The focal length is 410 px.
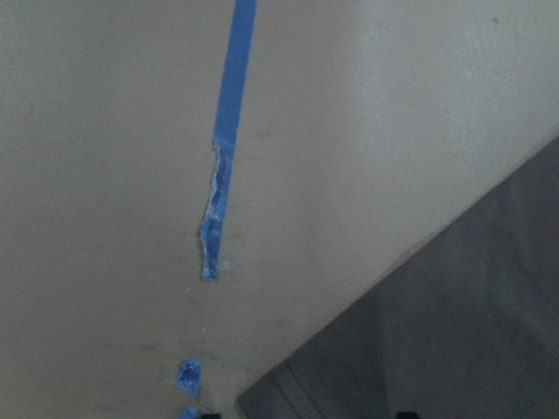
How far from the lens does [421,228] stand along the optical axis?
17.5 cm

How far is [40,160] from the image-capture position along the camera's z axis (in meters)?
0.165

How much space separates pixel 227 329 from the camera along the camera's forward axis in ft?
0.523

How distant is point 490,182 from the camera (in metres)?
0.182

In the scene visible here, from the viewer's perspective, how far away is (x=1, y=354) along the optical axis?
150 millimetres

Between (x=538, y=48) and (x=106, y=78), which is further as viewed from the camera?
(x=538, y=48)

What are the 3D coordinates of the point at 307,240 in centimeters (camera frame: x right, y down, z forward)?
(1.1, 1.2, 16.9)

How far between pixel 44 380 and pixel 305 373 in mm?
98

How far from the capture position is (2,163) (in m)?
0.163

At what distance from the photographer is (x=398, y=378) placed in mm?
162

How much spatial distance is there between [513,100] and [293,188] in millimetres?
114

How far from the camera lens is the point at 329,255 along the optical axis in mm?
169

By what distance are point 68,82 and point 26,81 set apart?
1.7cm

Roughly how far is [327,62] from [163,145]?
0.082 meters

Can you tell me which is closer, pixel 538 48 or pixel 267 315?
pixel 267 315

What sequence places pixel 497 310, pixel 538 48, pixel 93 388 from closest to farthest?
pixel 93 388 < pixel 497 310 < pixel 538 48

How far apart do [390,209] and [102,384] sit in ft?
0.438

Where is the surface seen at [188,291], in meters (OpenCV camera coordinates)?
(-0.036, 0.031, 0.161)

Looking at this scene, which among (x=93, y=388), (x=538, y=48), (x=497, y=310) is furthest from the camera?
(x=538, y=48)

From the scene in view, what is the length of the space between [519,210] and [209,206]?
0.137 meters

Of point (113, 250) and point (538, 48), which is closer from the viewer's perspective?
point (113, 250)

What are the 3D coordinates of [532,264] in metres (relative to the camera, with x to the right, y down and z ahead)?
(0.110, 0.023, 0.177)

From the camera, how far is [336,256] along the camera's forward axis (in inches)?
6.66
